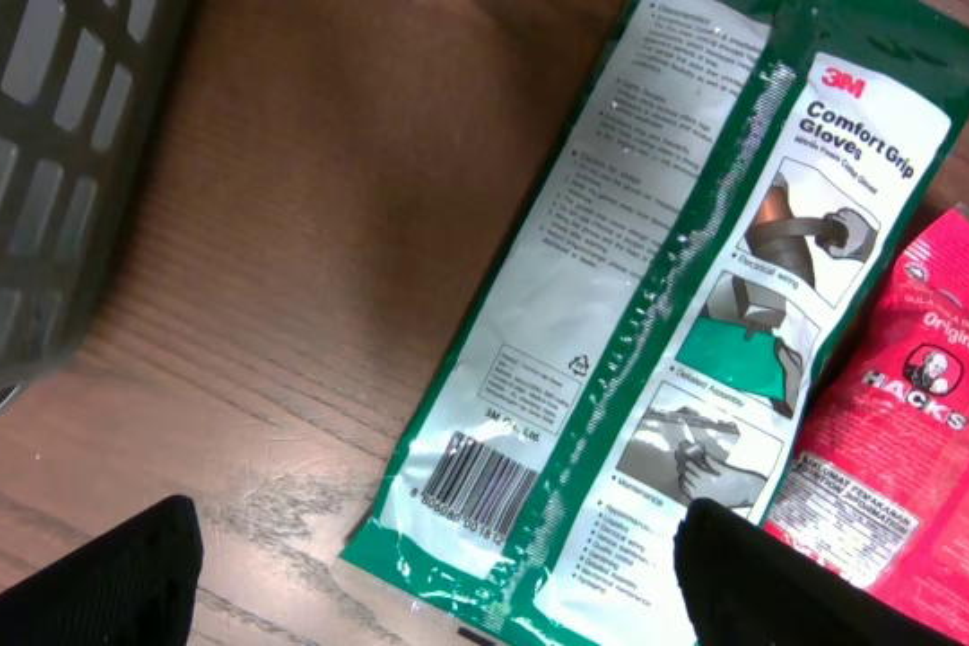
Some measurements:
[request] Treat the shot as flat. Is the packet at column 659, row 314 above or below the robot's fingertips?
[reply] Above.
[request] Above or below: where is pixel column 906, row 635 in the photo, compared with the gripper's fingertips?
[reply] Below.
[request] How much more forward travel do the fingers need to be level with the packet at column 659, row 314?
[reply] 12.8 centimeters forward.
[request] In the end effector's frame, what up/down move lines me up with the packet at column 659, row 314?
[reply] 2.1 centimeters down.
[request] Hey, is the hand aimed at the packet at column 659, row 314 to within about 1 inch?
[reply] No
